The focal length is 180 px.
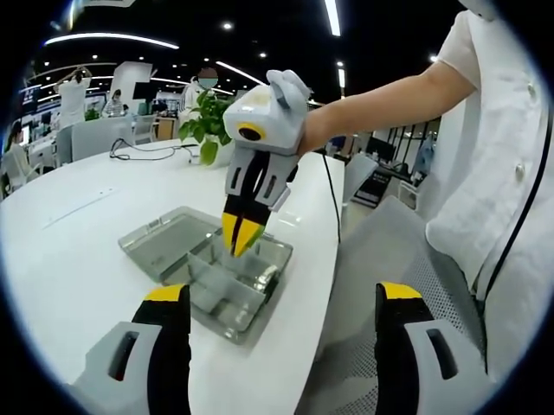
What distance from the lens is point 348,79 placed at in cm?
367.2

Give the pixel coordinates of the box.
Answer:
(216, 316)

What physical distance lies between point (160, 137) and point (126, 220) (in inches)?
182.17

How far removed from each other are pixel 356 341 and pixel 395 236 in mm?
176

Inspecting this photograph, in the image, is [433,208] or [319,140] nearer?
[319,140]

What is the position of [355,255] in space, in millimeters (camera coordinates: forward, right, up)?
(323, 142, -93)

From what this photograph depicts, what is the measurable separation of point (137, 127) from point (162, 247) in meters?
3.00

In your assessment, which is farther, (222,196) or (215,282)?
(222,196)

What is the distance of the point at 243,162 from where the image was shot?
208mm

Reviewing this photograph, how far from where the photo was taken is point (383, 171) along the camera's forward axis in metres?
2.56

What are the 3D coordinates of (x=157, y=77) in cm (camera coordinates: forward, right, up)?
(326.2, -352.8, 369.2)

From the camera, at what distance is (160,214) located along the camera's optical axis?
0.33m

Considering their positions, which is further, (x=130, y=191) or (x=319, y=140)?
(x=130, y=191)

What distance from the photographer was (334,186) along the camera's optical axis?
2.676ft

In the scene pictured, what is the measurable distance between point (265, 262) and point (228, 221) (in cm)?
12.4

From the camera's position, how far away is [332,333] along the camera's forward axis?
8.17 inches

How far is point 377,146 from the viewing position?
2.95 m

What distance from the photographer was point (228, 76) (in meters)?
4.22
